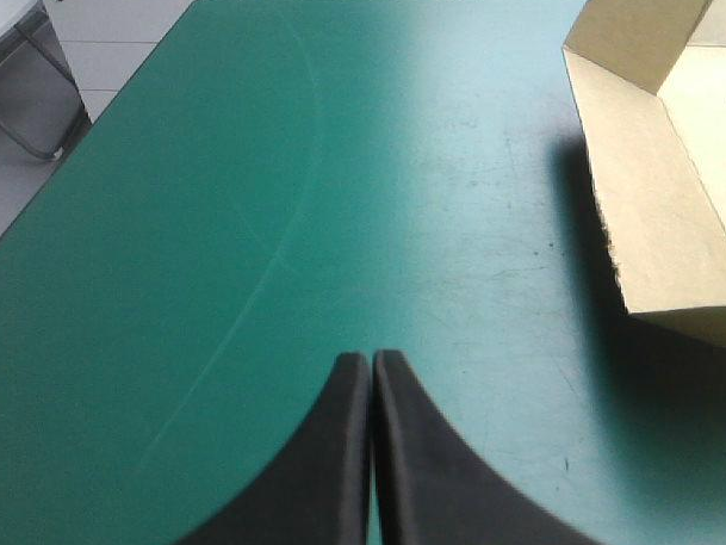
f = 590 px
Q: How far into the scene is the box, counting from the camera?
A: 36.3 cm
